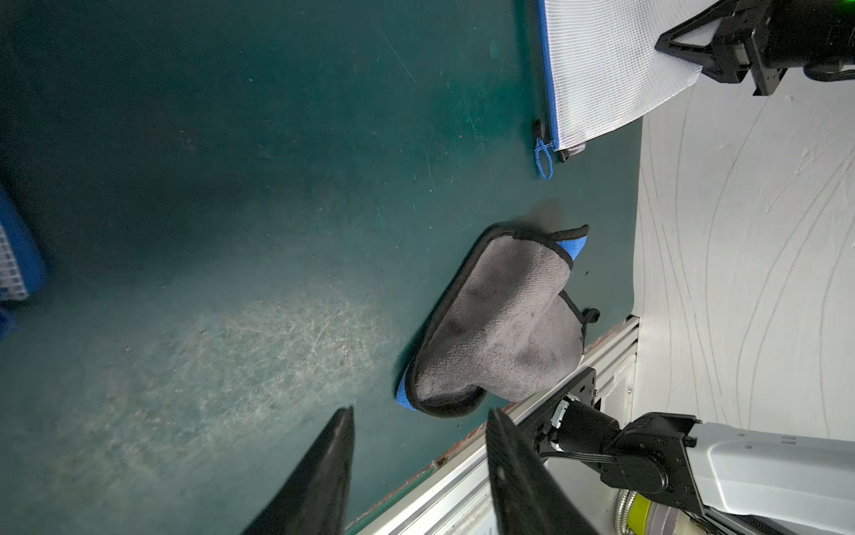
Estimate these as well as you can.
Compute the lateral displacement of the grey terry cloth near column 503, row 342 from the center of the fingertips.

The horizontal offset in the image from the tool tip to the grey terry cloth near column 503, row 342 is 6.6 centimeters right.

How far is the grey terry cloth near column 503, row 342 from where the picture was taken?

The range from the camera to the grey terry cloth near column 503, row 342 is 25.1 centimeters.

